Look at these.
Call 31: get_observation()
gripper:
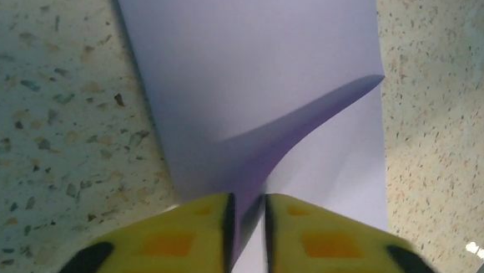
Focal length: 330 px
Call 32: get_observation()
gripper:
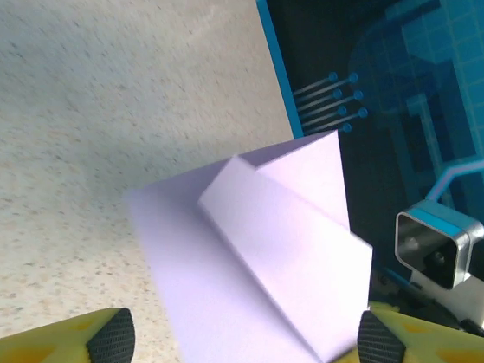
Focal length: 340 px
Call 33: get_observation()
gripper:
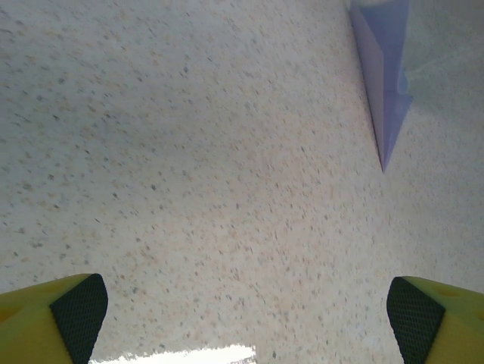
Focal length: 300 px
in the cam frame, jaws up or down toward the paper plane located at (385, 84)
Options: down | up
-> up
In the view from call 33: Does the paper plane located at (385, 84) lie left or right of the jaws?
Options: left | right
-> right
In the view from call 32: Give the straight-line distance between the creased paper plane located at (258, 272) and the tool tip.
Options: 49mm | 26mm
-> 49mm
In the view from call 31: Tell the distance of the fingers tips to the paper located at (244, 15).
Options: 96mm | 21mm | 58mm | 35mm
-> 58mm
